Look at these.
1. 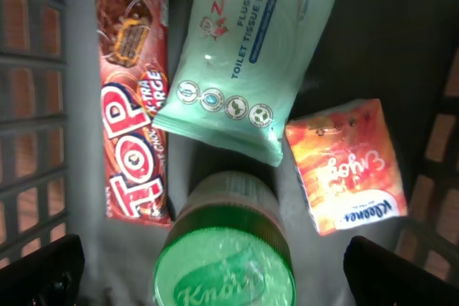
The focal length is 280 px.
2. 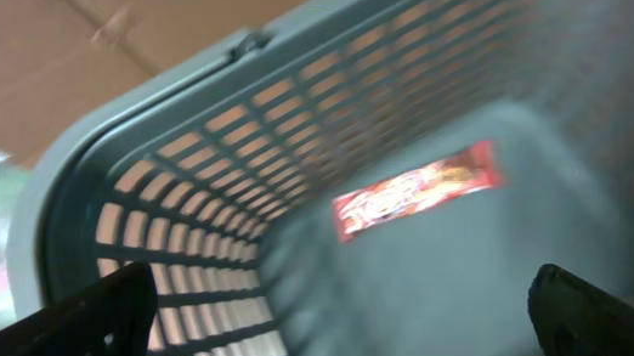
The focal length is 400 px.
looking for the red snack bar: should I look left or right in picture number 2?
Right

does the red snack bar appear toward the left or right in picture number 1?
Left

